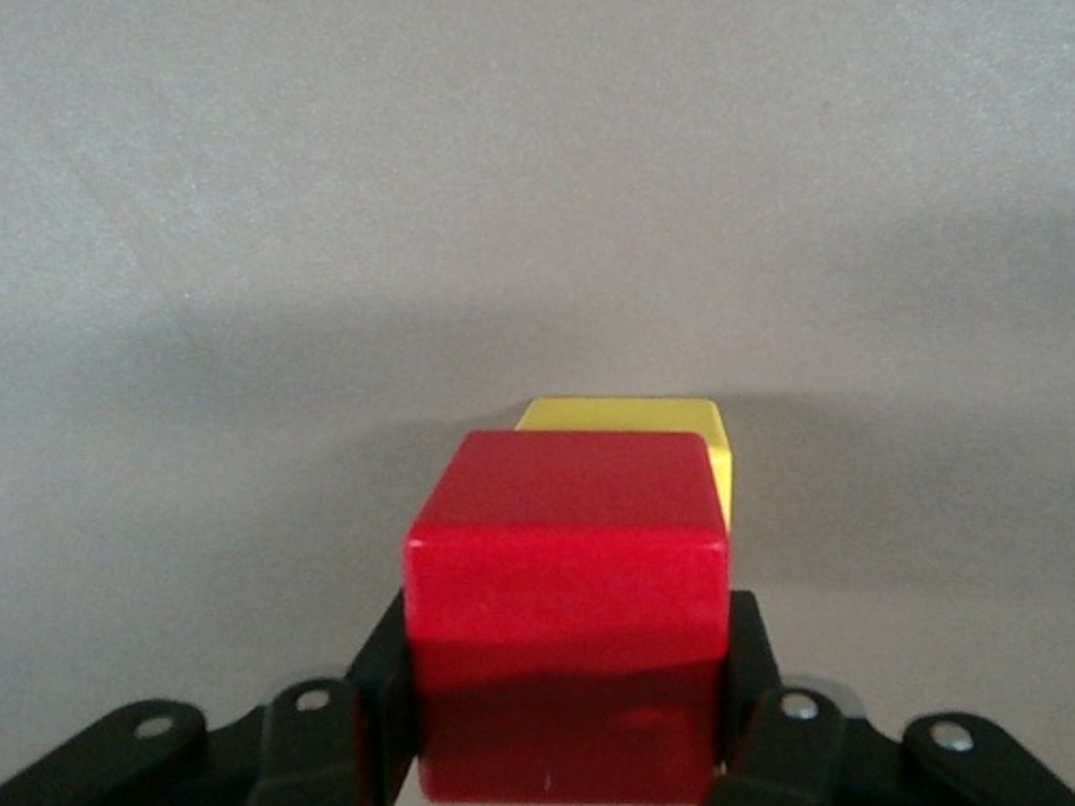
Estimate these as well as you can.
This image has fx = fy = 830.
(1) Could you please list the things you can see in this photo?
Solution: Red block, yellow block, black gripper fingers, grey surface
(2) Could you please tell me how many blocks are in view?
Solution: There are two blocks in view.
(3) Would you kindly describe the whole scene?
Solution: A red block sits between two black gripper fingers at the bottom of the view. A yellow block is partly hidden behind it. The surface around them is plain grey with some soft shadows, and nothing else is on it.
(4) How wide does the hand have to open to take the red block at [564, 608], in centimeters? A rough figure will do. Leave out the unit.
Solution: 5
